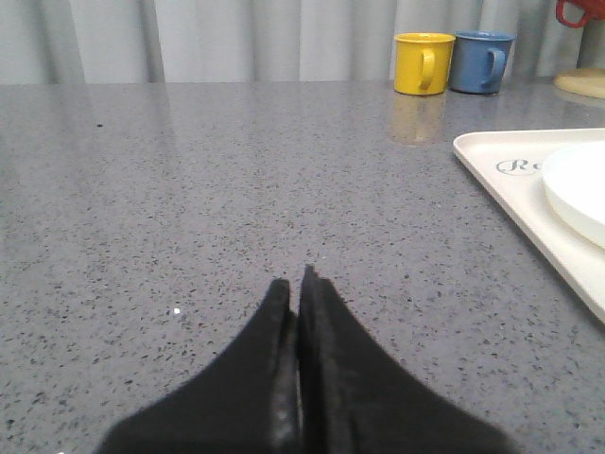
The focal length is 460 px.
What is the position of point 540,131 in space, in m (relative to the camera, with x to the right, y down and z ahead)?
(0.215, -0.067, 0.424)

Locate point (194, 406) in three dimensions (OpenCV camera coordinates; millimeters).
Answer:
(-15, 27, 64)

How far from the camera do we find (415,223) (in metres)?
0.302

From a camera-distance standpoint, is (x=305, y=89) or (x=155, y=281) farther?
(x=305, y=89)

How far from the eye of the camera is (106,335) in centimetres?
21.3

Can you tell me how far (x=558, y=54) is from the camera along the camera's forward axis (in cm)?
69.1

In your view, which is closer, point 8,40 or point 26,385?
point 26,385

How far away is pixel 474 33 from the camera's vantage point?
24.93 inches

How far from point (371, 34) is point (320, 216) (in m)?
0.462

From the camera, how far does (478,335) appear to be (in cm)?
21.0

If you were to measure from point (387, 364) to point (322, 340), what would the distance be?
0.54 inches

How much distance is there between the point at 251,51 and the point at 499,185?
45.6 centimetres

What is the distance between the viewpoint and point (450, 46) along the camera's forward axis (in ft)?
1.935

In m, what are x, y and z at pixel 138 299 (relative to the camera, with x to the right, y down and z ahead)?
(-0.084, 0.047, 0.236)

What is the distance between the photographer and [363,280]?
247 millimetres

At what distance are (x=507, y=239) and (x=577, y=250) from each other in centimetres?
3.7

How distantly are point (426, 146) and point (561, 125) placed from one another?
6.49 inches

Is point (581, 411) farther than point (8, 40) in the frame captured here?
No

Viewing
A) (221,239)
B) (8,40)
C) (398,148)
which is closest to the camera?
(221,239)

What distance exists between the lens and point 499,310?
225 mm

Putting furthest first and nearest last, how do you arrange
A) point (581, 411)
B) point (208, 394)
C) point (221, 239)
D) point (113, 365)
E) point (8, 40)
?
1. point (8, 40)
2. point (221, 239)
3. point (113, 365)
4. point (581, 411)
5. point (208, 394)

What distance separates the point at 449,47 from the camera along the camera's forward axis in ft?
1.930
